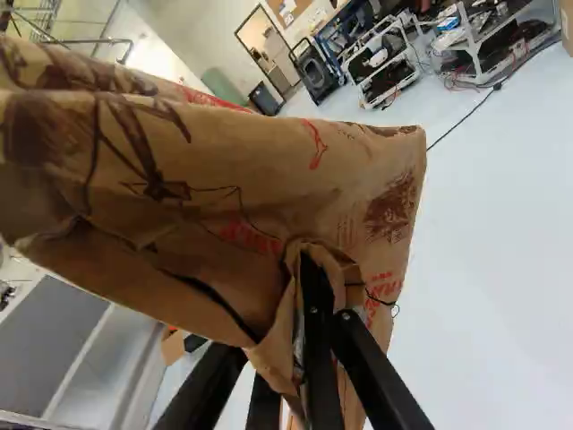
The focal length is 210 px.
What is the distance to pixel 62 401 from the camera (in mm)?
1222

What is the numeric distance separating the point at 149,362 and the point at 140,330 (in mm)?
274

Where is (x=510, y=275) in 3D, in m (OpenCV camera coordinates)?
(0.772, 0.183, 0.743)

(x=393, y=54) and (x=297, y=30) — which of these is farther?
(x=297, y=30)

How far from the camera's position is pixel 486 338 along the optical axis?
2.254 feet

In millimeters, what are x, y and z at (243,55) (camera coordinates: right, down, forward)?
(-1455, -4773, 6036)

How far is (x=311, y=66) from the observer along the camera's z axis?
3.711 metres

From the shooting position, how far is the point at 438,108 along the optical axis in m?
1.615

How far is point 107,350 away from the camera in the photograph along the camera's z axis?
1.559 m

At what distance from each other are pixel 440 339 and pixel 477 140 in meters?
1.118

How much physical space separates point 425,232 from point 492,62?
1320 millimetres

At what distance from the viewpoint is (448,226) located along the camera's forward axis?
1.006 metres

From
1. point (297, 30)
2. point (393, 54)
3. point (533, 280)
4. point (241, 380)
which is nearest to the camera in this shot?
point (533, 280)

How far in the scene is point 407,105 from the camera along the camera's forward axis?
1930 millimetres

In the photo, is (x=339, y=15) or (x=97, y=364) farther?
(x=339, y=15)

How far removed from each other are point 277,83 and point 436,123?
20.614ft

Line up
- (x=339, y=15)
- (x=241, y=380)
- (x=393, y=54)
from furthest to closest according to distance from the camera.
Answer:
1. (x=339, y=15)
2. (x=393, y=54)
3. (x=241, y=380)

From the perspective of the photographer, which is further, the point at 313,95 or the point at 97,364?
the point at 313,95

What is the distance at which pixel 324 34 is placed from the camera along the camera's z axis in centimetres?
338.2

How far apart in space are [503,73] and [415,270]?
152.3cm

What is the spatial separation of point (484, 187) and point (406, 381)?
3.032 feet

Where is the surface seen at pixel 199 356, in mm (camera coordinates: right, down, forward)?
(-718, 1003, 1608)

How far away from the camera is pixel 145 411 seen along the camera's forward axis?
1.592 metres
